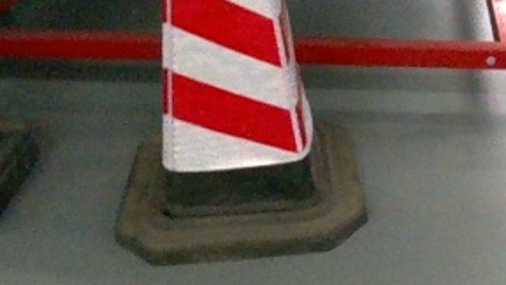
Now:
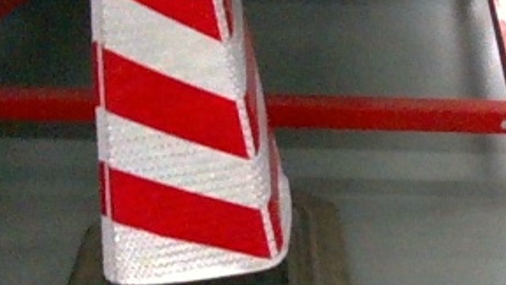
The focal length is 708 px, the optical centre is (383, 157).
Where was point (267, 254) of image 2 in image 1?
[295, 148]
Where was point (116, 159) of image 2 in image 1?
[178, 65]
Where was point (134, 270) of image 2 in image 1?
[188, 159]
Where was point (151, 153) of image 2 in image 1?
[206, 61]
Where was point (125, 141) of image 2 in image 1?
[186, 50]
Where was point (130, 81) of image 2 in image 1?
[191, 1]
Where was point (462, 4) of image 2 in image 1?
out of view
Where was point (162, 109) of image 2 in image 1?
[215, 25]
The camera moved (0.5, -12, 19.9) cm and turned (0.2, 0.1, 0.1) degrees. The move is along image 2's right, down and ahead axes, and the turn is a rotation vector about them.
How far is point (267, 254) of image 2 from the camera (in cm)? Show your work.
Same point in image 1: (295, 148)
Lens distortion: small
Without the rotation = (295, 148) rotated by (-0.2, -0.1, -0.1) degrees = (294, 151)
Shift in y = 151 - 254 = -103 px
Pixels from centre = 151 - 157 = -6 px
Depth = (focal length × move down - pixels from centre × move ahead) / shift = (708 × (-12) - (-6) × 19.9) / (-103) = (-8496 - (-119.4)) / (-103) = -8376.6 / (-103) = 81.3 cm
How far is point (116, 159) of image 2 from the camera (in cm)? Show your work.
Same point in image 1: (178, 65)
Lens distortion: small
Without the rotation = (178, 65) rotated by (-0.2, -0.1, -0.1) degrees = (177, 68)
Shift in y = 68 - 159 = -91 px
Pixels from centre = 68 - 157 = -89 px
Depth = (focal length × move down - pixels from centre × move ahead) / shift = (708 × (-12) - (-89) × 19.9) / (-91) = (-8496 - (-1771.1)) / (-91) = -6724.9 / (-91) = 73.9 cm
